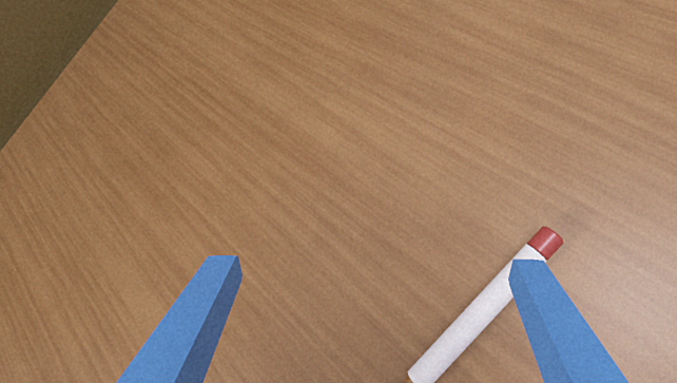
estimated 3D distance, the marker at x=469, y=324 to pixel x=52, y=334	13 in
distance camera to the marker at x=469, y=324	7 in
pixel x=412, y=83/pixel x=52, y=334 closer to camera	pixel x=412, y=83
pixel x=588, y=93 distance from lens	8 in
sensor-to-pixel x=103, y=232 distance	14 in
